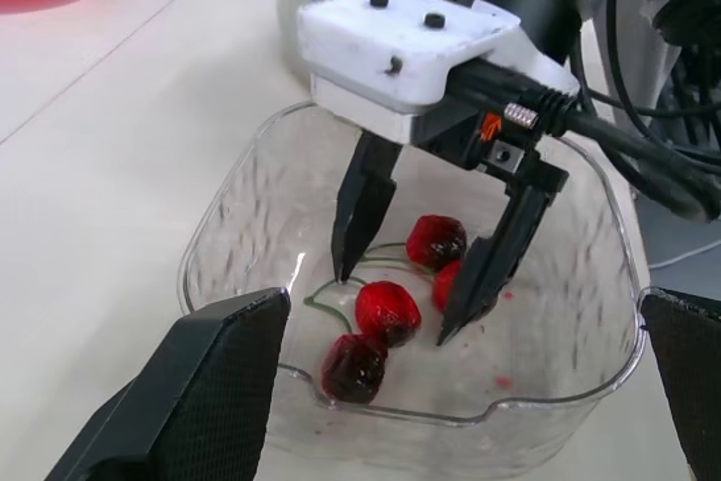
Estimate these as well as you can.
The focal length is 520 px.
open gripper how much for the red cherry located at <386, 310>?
3.1 cm
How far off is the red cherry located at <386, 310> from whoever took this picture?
23.1 cm
